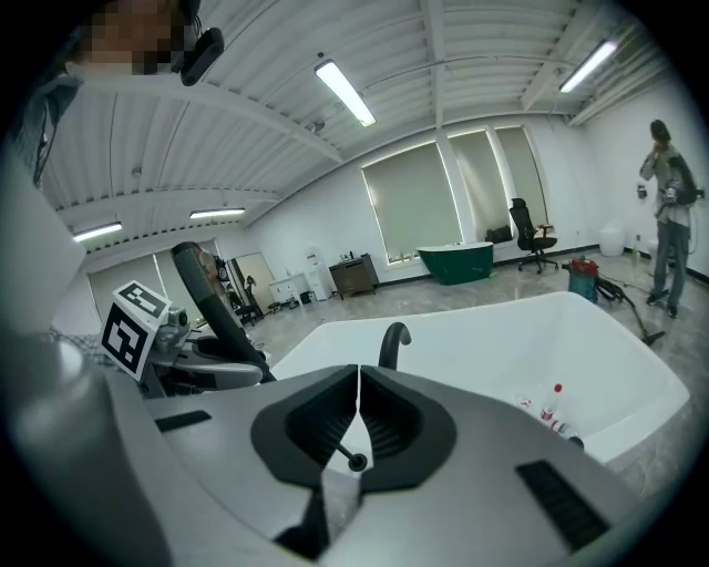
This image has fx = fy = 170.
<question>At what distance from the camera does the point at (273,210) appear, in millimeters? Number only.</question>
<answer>4105</answer>
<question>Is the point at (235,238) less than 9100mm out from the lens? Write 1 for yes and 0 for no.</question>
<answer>1</answer>
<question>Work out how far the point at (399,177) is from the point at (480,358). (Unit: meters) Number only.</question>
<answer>3.343</answer>
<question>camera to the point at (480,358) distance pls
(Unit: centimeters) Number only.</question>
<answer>69.8</answer>
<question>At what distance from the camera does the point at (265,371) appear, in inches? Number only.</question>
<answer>6.5</answer>
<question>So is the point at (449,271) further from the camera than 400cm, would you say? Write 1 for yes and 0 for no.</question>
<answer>0</answer>
